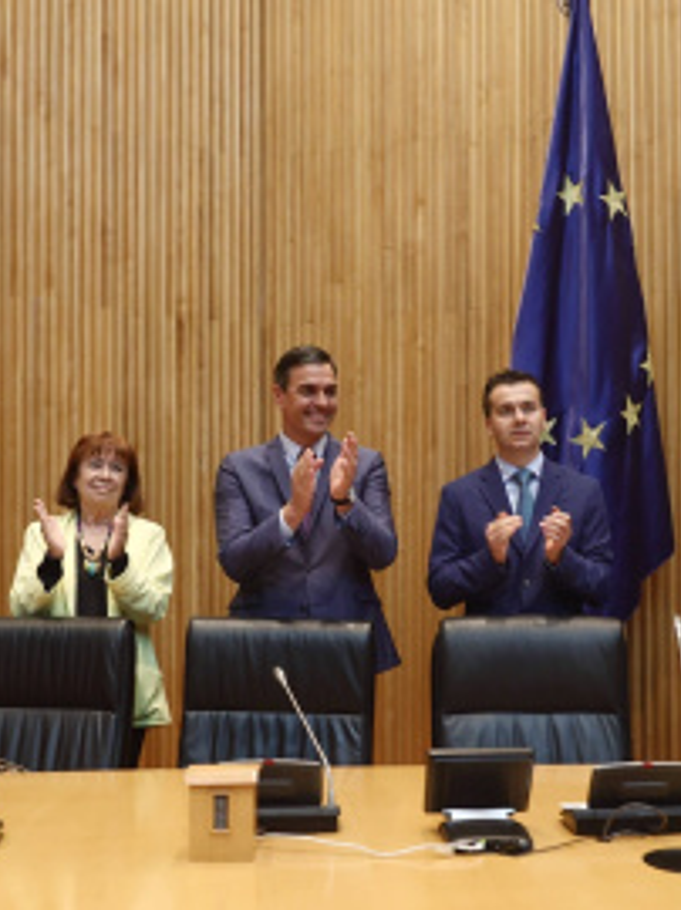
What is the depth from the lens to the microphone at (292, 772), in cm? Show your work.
Edges: (280, 665), (274, 834)
True size across the view ~ 27.6 cm
Apparent size = sqrt((280 - 274)**2 + (834 - 665)**2) = 169 px
Focal length ~ 1310 px
Depth = focal length * true size / apparent size = 1310 * 27.6 / 169 = 213.9 cm
